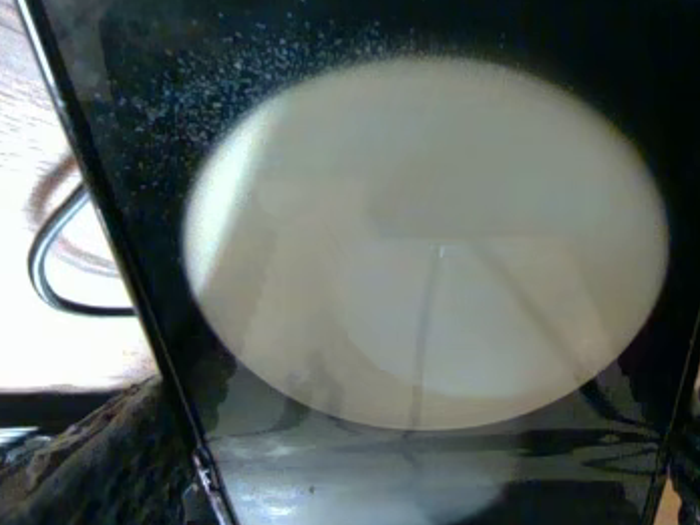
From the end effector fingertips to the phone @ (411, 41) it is 6 centimetres.
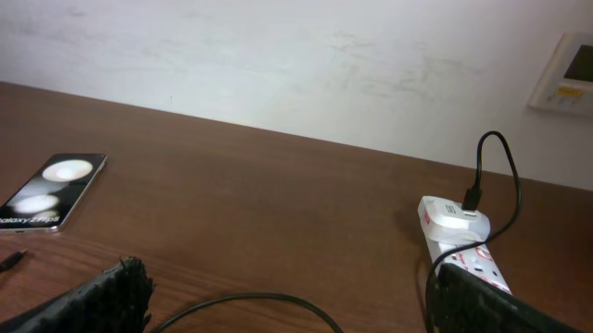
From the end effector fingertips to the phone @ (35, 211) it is 37 centimetres.
